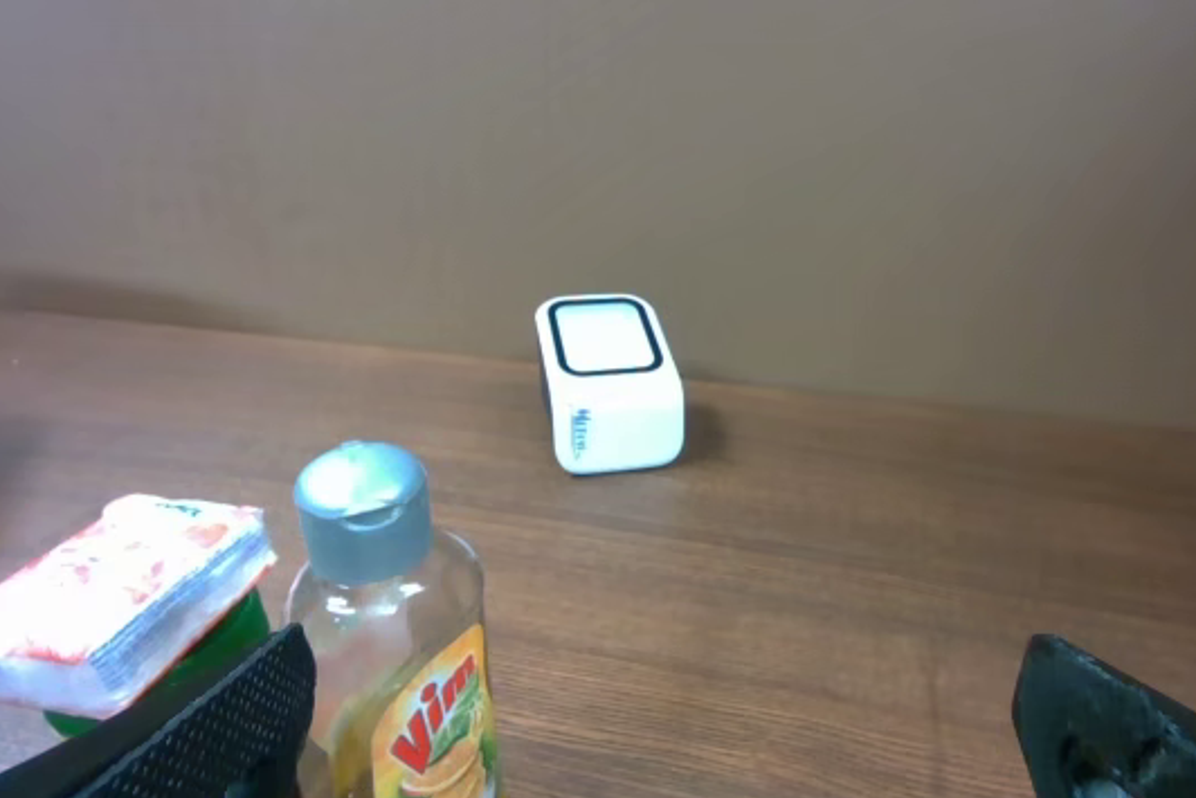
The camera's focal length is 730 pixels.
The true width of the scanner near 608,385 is 0.091 metres.
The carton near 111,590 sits 0.213 metres from the camera.
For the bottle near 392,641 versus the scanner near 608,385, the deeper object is the scanner.
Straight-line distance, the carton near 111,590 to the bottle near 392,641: 0.096 metres.
